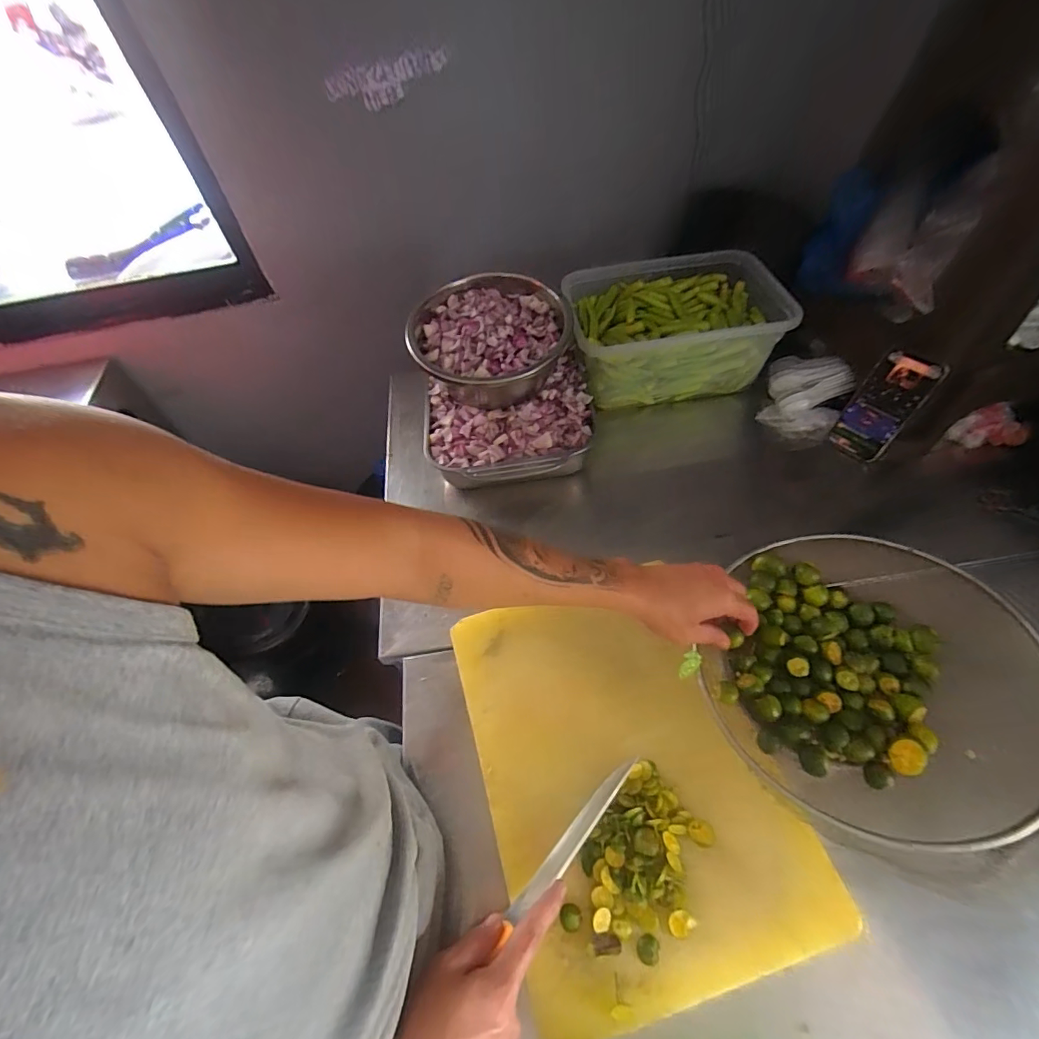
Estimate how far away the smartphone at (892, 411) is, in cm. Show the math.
Edges: (921, 358), (845, 453)
Physical size across the line of sight ≈ 18.5 cm
Apparent size = √((921 − 845)² + (453 − 358)²) = 122 px
Focal length ≈ 470 px
Distance from the camera = focal length × physical size / apparent size = 470 × 18.5 / 122 = 71.3 cm
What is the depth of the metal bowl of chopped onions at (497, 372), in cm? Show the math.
Edges: (404, 340), (569, 340)
Physical size across the line of sight ≈ 26.9 cm
Apparent size = 569 − 404 = 165 px
Distance from the camera = focal length × physical size / apparent size = 470 × 26.9 / 165 = 76.6 cm
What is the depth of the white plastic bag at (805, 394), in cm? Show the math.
Edges: (767, 384), (855, 384)
Physical size across the line of sight ≈ 15.3 cm
Apparent size = 855 − 767 = 88 px
Distance from the camera = focal length × physical size / apparent size = 470 × 15.3 / 88 = 81.7 cm
